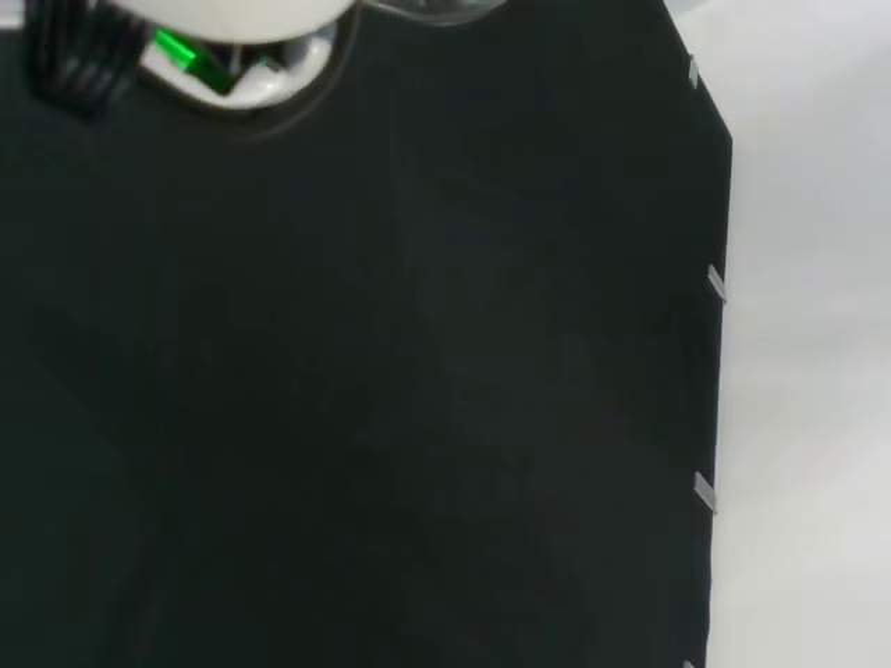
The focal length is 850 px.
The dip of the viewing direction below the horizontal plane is 36°.
